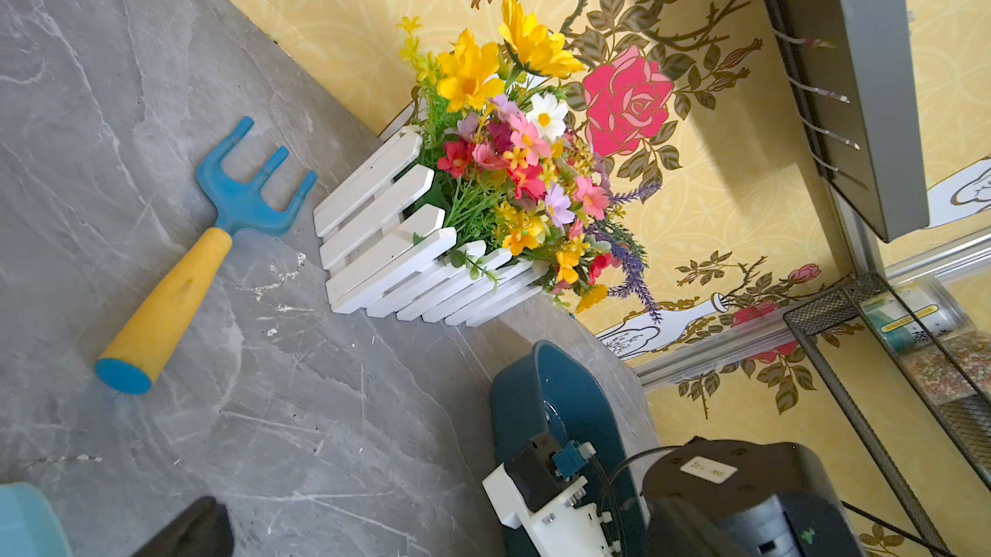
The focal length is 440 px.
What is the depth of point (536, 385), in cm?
39.4
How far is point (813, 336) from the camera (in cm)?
75.8
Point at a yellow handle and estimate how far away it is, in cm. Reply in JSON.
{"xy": [132, 362], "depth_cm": 20.0}
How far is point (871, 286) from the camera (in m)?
0.66
